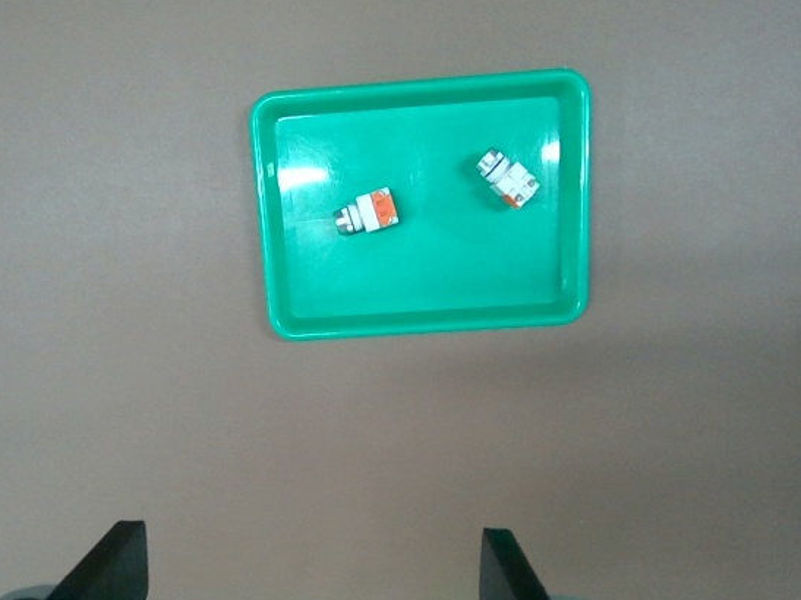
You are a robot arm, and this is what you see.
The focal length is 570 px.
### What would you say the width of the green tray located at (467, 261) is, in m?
Probably around 0.331 m.

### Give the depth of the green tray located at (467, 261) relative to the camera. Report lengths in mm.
609 mm or so.

